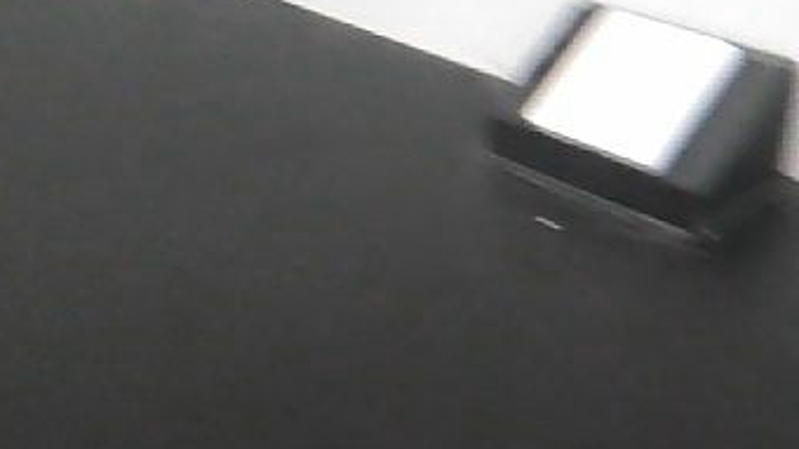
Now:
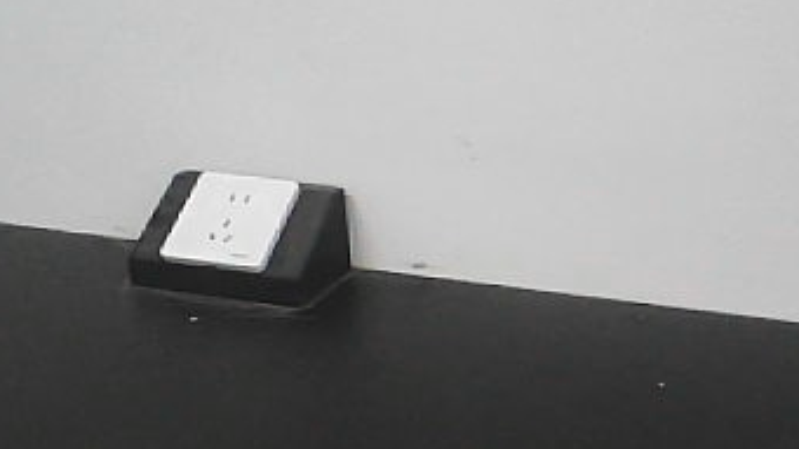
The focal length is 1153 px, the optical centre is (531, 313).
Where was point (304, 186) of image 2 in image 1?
[744, 54]
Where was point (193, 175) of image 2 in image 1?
[594, 9]
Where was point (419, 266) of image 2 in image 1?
out of view
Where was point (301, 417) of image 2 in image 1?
[662, 441]
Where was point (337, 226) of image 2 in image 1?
[774, 118]
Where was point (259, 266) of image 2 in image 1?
[659, 167]
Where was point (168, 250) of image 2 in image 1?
[542, 117]
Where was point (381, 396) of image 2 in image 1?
[790, 430]
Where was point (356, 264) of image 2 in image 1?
[789, 172]
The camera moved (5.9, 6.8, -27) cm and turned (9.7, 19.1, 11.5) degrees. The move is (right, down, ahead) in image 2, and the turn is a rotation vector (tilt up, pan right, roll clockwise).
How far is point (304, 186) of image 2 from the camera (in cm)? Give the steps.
In image 1: (744, 54)
Lens distortion: small
Without the rotation = (744, 54) rotated by (-9.7, -19.1, -11.5) degrees = (322, 256)
Parallax in y = 256 - 186 = 70 px
Pixels from centre = 256 - 313 = -57 px
Depth = (focal length * move down - pixels from centre * move ahead) / parallax = (1153 * 6.8 - (-57) * (-27)) / 70 = (7840.4 - 1539) / 70 = 6301.4 / 70 = 90.0 cm
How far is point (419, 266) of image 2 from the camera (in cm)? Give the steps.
In image 1: out of view, so can't triangulate
Depth: about 92.1 cm
